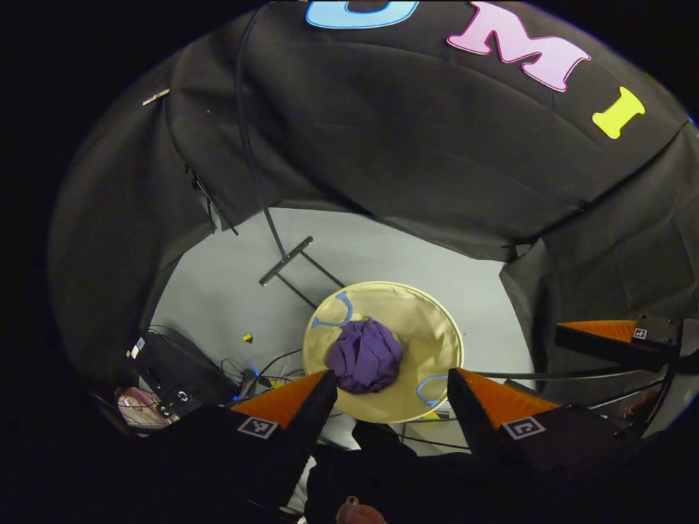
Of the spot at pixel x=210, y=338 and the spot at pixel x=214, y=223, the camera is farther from the spot at pixel x=214, y=223.
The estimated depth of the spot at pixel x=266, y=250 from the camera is 42.3in.
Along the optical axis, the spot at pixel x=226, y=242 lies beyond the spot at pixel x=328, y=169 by 14.9in.
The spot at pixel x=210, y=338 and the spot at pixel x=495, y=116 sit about 55.1in from each other.
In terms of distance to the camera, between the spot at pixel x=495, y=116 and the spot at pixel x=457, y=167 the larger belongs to the spot at pixel x=457, y=167.
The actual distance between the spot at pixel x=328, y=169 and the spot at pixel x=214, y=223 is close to 30.5in.
